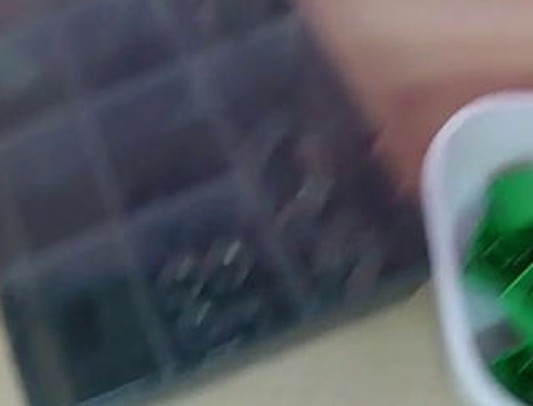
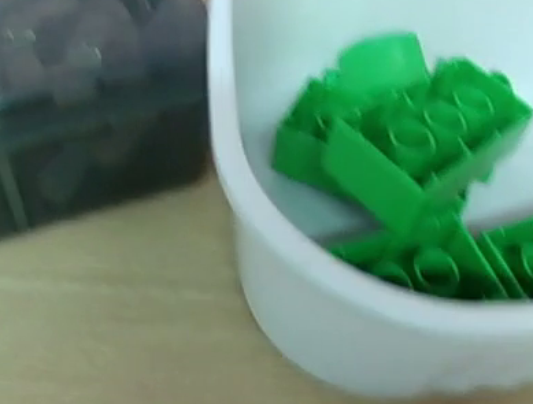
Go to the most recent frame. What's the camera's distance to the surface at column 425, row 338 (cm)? 10.6
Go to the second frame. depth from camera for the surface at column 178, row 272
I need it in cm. 17.1
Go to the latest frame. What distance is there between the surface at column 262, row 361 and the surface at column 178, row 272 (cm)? 3.7
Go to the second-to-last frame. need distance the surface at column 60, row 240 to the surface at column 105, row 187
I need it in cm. 3.3
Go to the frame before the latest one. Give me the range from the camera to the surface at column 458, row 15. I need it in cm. 43.6
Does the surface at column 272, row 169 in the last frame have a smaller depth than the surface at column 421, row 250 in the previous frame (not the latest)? Yep
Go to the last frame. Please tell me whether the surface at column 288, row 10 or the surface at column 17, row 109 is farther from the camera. surface at column 288, row 10
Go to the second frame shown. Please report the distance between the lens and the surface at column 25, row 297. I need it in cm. 16.0
